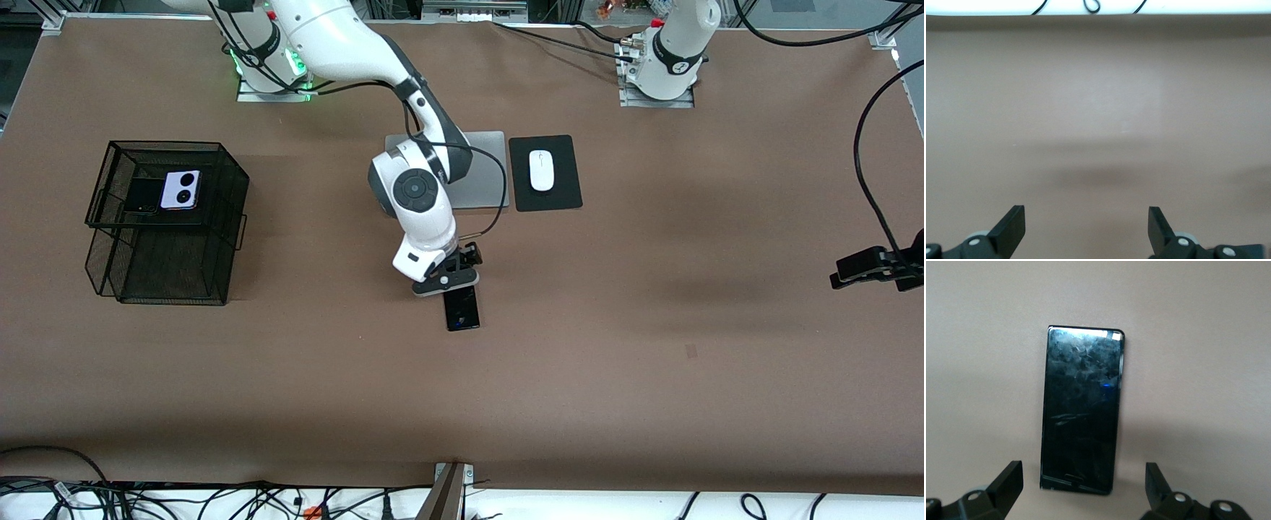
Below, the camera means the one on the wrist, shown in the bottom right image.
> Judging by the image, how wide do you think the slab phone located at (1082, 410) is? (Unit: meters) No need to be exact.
0.07 m
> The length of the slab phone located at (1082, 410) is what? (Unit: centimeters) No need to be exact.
15 cm
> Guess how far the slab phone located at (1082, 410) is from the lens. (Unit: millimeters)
192 mm
